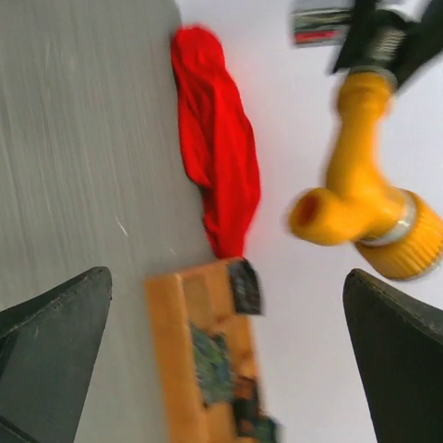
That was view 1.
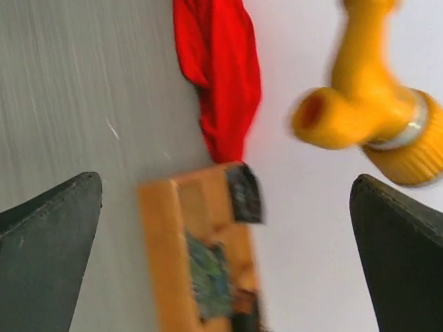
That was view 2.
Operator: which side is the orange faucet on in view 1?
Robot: right
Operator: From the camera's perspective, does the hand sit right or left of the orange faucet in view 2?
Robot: left
